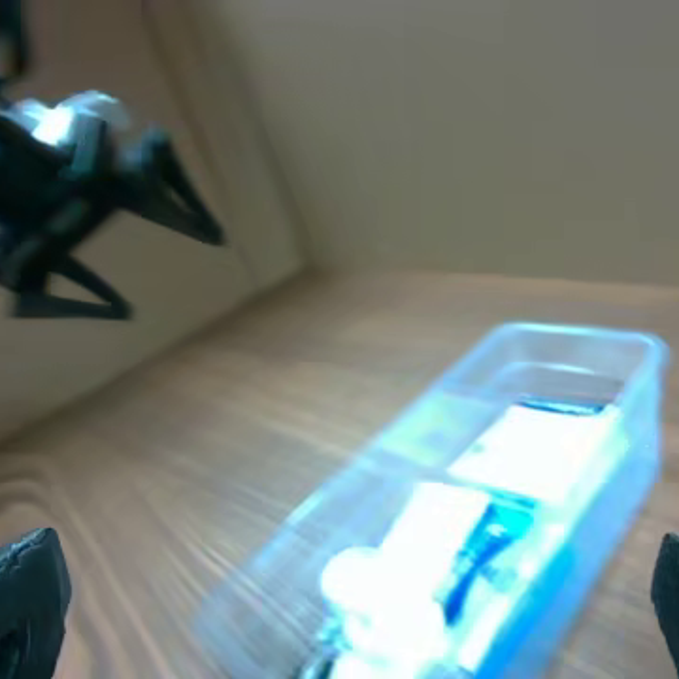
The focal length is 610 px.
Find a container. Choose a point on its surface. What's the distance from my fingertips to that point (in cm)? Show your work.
Where the fingertips would meet: pixel (375, 562), depth ≈ 9.5 cm
Container: pixel (385, 600), depth ≈ 25.4 cm
Ahead = object depth − fingertip depth = 25.4 − 9.5 = 15.9 cm
Right of the fingertips ≈ 0.4 cm
Down from the fingertips ≈ 7.5 cm
Straight-line distance = √(ahead² + right² + down²) = √(15.9² + 0.4² + 7.5²) = 17.6 cm
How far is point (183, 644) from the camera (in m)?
0.422
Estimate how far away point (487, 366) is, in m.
0.470
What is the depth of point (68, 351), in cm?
89.5
